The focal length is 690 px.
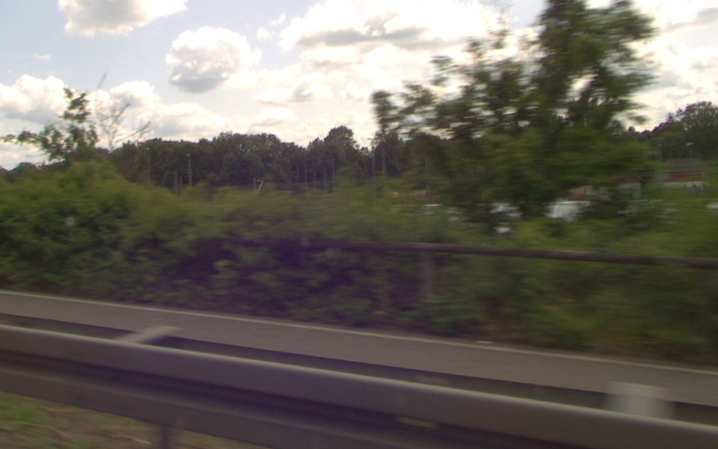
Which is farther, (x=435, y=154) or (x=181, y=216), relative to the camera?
(x=435, y=154)

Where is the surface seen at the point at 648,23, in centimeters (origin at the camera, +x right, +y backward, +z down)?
(311, -772, -210)

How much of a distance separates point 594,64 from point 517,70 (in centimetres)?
102

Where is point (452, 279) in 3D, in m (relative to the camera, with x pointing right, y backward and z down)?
(0.87, -6.74, 0.49)

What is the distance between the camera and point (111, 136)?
17.0m

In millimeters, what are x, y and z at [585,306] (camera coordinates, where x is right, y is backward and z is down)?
(1973, -6410, 684)

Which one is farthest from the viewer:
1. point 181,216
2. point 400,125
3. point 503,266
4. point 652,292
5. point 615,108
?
point 400,125

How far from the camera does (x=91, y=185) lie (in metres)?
8.97

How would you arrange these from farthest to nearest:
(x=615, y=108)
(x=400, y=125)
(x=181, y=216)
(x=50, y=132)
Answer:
1. (x=50, y=132)
2. (x=400, y=125)
3. (x=615, y=108)
4. (x=181, y=216)

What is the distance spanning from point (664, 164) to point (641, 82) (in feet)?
3.34

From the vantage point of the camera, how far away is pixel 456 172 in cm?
1060

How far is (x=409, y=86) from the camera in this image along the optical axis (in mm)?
9459

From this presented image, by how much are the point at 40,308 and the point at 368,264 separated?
12.5 ft

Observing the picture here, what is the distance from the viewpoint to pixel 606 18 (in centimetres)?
827

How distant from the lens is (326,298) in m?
7.17

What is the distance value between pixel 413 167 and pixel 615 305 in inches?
170

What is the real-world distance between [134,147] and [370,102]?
994cm

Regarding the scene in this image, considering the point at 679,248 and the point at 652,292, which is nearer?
the point at 652,292

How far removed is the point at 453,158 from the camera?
9.43 meters

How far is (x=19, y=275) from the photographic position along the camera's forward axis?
8643 mm

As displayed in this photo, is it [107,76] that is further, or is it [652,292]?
[107,76]

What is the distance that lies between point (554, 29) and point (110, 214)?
6178 mm

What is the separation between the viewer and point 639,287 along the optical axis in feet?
22.7
